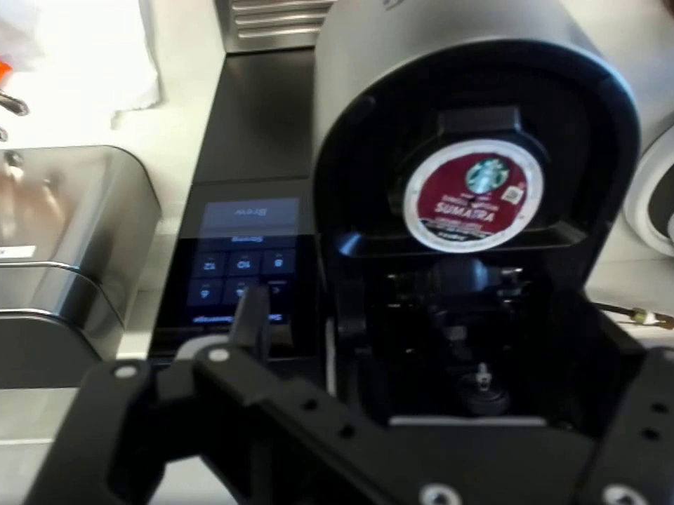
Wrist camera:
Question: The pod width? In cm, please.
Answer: roughly 5.1 cm

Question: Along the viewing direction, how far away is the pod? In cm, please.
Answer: roughly 18.9 cm

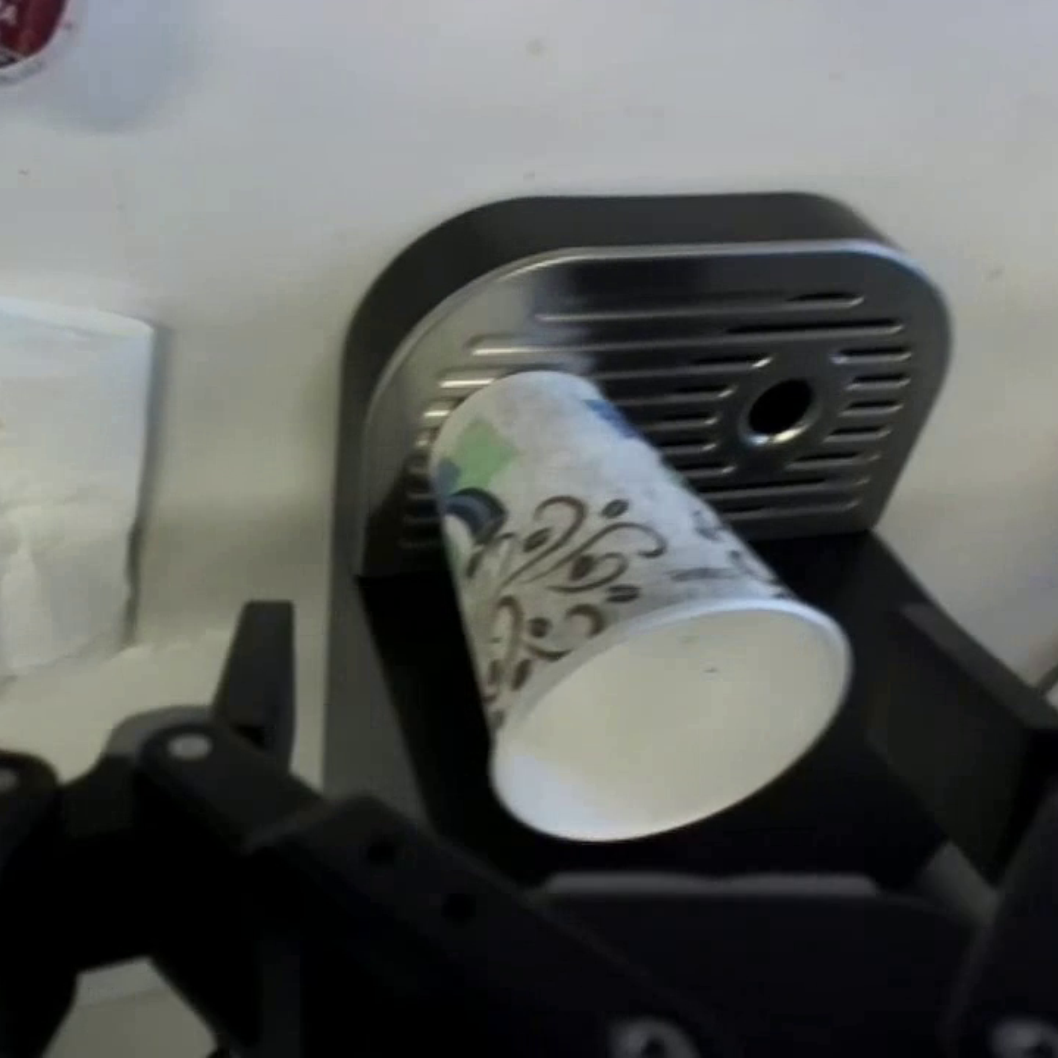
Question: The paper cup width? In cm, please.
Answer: roughly 7.9 cm

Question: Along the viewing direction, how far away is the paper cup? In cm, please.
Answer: roughly 24.3 cm

